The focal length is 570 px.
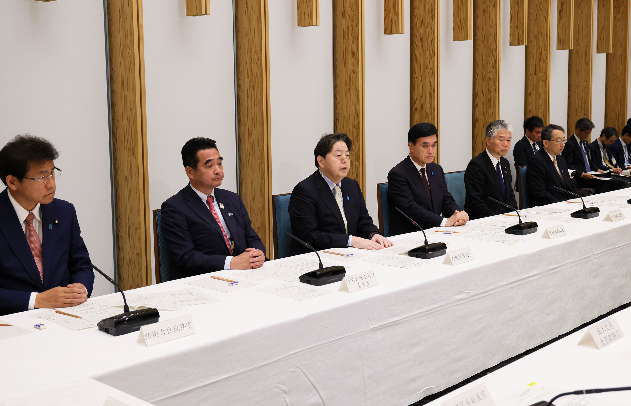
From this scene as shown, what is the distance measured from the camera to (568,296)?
2820 millimetres

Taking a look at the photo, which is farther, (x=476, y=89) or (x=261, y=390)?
(x=476, y=89)

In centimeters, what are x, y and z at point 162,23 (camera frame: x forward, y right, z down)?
(375, -101, -119)

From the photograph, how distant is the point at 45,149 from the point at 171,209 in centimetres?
71

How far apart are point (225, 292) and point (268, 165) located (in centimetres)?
220

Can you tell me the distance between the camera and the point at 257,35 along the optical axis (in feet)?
13.3

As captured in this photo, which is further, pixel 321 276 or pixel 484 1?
pixel 484 1

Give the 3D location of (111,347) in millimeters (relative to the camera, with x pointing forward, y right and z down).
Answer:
(1549, -558, 396)

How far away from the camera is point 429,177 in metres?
3.91

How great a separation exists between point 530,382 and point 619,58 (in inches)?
335

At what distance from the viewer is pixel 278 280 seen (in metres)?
2.25

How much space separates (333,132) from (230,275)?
267 centimetres

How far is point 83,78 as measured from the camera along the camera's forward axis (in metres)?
3.45

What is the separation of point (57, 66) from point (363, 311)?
2472 mm

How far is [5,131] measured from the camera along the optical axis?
10.3 ft

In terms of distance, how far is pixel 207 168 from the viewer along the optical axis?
109 inches

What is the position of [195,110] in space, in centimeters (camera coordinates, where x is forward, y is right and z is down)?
(398, -84, -65)

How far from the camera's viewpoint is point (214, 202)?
289cm

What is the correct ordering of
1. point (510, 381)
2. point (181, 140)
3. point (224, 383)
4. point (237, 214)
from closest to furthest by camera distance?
point (510, 381) → point (224, 383) → point (237, 214) → point (181, 140)

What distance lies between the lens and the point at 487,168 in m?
4.29

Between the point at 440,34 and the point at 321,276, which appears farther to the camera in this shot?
the point at 440,34

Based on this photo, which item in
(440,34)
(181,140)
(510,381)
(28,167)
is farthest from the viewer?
(440,34)

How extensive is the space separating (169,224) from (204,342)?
4.04 ft
